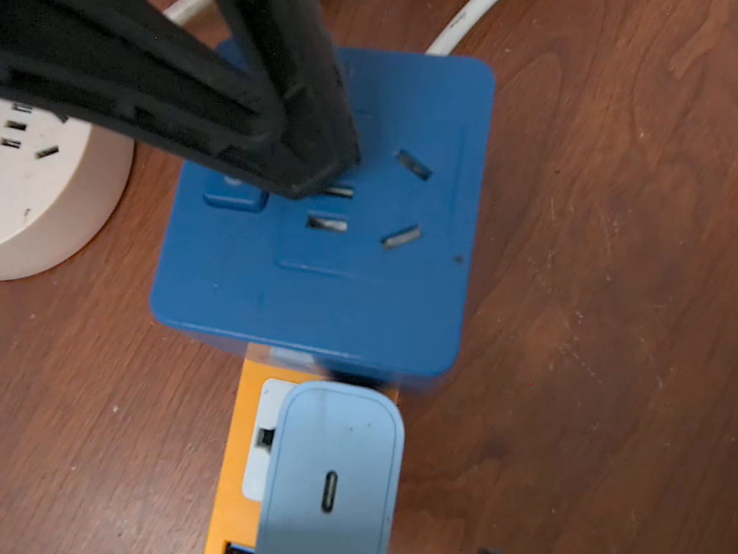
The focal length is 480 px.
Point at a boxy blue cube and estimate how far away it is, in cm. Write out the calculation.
Position in the image: (332, 277)
Edge pixels: (179, 184), (475, 227)
Size in the image = √((475 − 179)² + (227 − 184)²) = 299 px
Physical size ≈ 6.0 cm
Distance = focal length × physical size / size in the image = 480 × 6.0 / 299 = 9.6 cm
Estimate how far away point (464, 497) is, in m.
0.17
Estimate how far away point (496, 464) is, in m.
0.17
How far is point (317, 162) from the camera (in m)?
0.09
